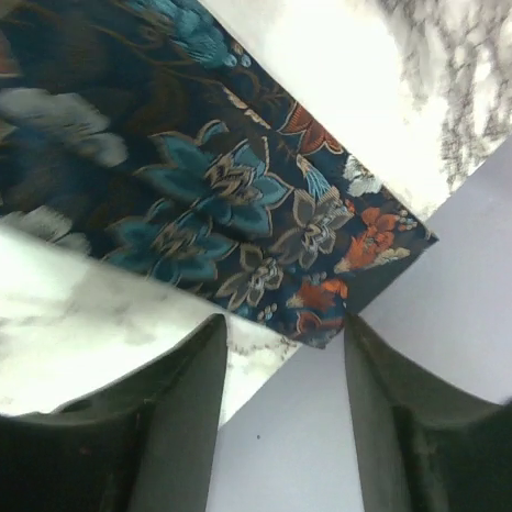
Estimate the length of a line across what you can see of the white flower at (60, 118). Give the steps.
Physical size ~ 1.1 cm
Edge pixels: (53, 134), (73, 93)
Size in the image = sqrt((73 - 53)**2 + (134 - 93)**2) = 46 px
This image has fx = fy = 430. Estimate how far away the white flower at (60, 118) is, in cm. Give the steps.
Depth = focal length * physical size / size in the image = 430 * 1.1 / 46 = 10.3 cm
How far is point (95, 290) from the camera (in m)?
0.14
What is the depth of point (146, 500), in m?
0.07
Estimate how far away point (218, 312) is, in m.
0.17
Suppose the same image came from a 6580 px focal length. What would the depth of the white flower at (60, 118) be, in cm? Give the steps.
Depth = focal length * physical size / size in the image = 6580 * 1.1 / 46 = 157.3 cm
